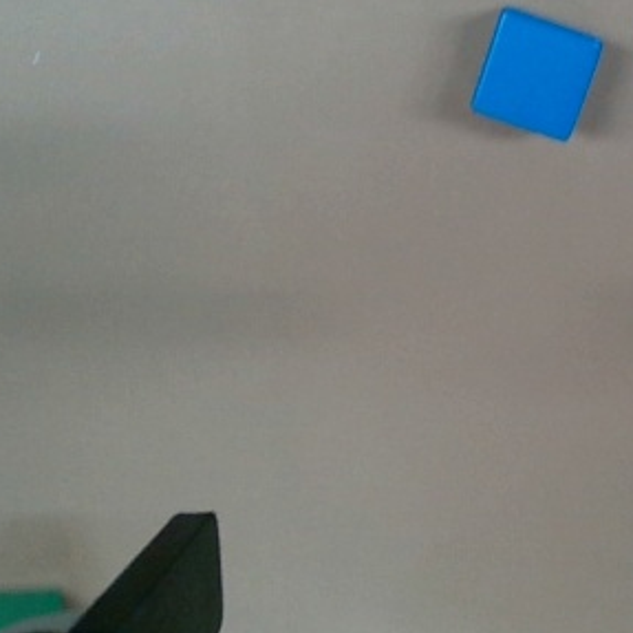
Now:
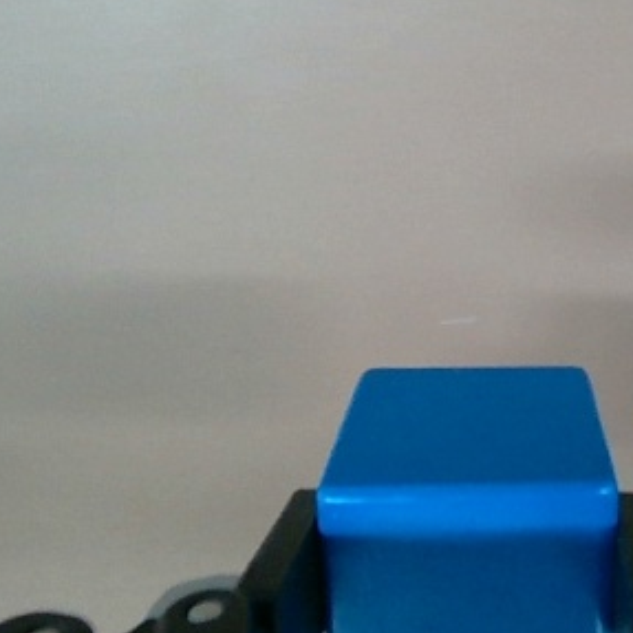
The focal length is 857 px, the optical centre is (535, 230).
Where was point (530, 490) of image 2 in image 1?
moved
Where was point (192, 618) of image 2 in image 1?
on the gripper
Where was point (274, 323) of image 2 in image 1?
out of view
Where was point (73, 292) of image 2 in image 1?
out of view
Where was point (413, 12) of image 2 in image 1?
out of view
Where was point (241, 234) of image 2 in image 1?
out of view
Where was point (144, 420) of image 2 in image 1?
out of view
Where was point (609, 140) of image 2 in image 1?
out of view
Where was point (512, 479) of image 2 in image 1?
moved
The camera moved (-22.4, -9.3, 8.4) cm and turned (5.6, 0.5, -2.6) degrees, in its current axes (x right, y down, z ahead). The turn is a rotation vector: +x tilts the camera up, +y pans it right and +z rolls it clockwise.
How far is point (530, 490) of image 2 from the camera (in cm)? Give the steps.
Match in image 1: it moved, so can't triangulate
Depth by eye ≈ 14.3 cm
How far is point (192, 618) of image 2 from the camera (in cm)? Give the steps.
Match in image 1: it moves with the camera, so can't triangulate
Depth by eye ≈ 11.4 cm
